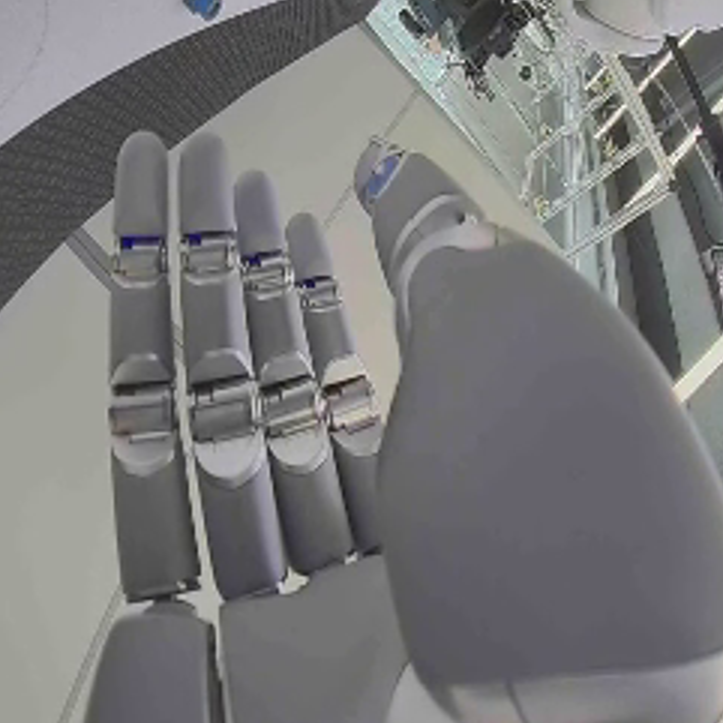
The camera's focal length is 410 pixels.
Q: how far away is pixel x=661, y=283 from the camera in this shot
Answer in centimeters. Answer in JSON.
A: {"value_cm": 192.8}
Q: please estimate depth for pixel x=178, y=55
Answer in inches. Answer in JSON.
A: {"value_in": 10.7}
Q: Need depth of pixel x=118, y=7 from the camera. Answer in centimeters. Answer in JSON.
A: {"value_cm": 17.0}
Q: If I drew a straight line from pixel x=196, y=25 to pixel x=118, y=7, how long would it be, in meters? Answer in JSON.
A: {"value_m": 0.098}
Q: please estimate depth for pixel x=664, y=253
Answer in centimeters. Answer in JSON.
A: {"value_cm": 199.2}
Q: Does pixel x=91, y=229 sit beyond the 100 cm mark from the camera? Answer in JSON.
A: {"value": false}
